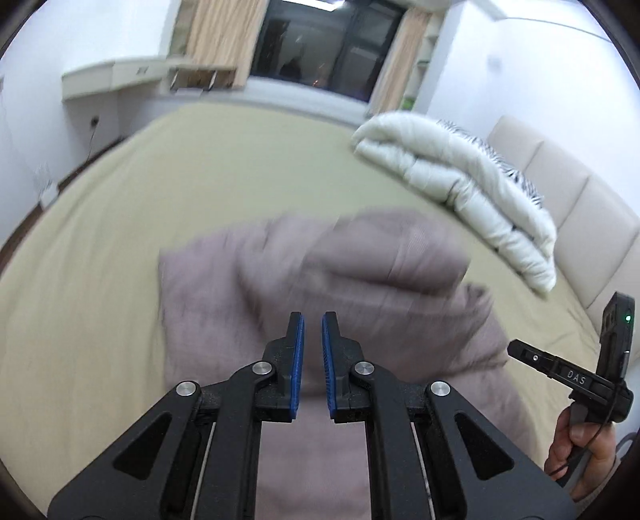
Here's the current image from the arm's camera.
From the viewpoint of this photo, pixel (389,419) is 5 cm away.
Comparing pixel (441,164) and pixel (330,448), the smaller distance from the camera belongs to pixel (330,448).
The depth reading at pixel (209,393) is 7 cm.
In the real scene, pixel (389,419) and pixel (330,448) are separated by 21 cm, point to point.
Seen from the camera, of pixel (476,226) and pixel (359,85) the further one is pixel (359,85).
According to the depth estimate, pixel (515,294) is 50 cm from the camera.
